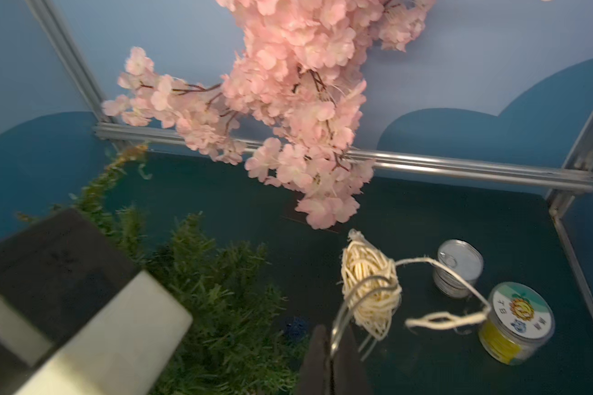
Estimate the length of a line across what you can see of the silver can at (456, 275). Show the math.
Actual size ≈ 10.0 cm
Edge pixels: (452, 297), (464, 241)
Apparent size = √((464 − 452)² + (297 − 241)²) = 57 px
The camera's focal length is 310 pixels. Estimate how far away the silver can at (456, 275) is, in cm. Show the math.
Depth = focal length × actual size / apparent size = 310 × 10.0 / 57 = 54.4 cm
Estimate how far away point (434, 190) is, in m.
0.765
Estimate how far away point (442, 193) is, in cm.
75.7
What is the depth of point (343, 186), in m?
0.408
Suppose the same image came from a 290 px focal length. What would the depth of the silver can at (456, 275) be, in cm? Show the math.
Depth = focal length × actual size / apparent size = 290 × 10.0 / 57 = 50.9 cm
